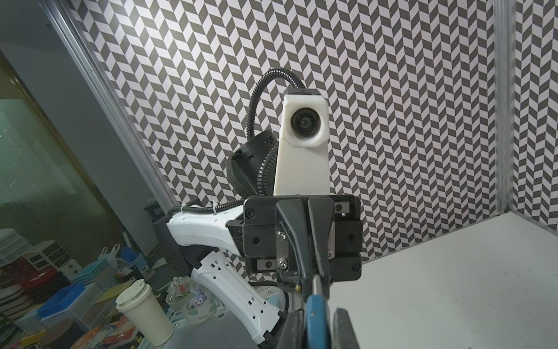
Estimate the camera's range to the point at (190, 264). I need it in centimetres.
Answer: 46.3cm
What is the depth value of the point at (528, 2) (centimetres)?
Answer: 49.6cm
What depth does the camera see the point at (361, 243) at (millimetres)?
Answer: 183mm
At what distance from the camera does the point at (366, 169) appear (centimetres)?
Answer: 68.3cm
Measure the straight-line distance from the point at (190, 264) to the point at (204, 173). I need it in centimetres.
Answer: 29.4cm
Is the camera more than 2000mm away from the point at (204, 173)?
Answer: No
